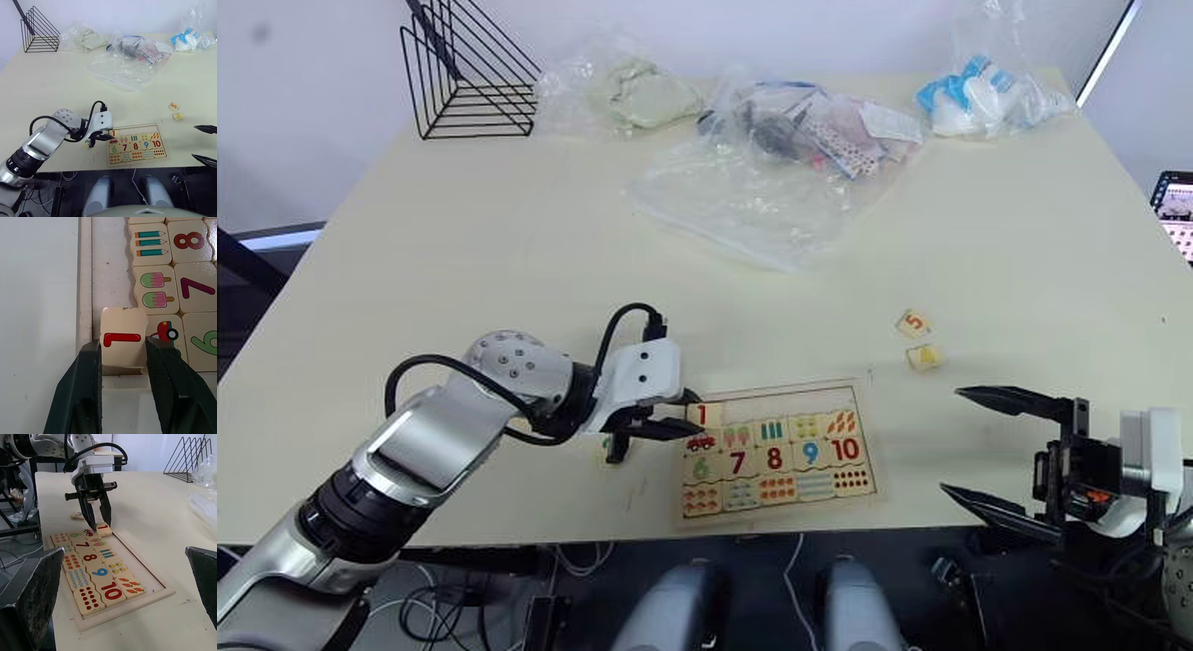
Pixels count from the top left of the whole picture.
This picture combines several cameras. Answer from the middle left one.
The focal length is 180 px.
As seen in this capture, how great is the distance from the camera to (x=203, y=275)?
11.9cm

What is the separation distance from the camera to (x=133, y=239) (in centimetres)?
12.8

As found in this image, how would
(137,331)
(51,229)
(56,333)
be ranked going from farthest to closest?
(51,229) → (56,333) → (137,331)

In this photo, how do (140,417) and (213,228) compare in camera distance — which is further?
(213,228)

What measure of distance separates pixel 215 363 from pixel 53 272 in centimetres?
12.4

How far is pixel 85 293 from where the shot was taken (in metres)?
0.12

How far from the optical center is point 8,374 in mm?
114

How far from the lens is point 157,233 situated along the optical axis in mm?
128

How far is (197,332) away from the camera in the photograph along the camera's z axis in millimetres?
110

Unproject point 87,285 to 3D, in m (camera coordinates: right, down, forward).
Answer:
(-0.015, -0.028, 0.124)

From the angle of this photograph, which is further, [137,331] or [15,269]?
[15,269]

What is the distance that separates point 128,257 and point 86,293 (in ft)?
0.13

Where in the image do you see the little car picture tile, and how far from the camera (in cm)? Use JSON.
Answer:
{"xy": [166, 332], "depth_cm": 11.1}

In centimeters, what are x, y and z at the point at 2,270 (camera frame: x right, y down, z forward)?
(-8.1, -4.2, 13.4)

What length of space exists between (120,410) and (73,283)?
0.09 meters

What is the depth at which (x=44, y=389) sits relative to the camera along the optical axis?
0.365 ft

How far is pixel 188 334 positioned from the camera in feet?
0.36
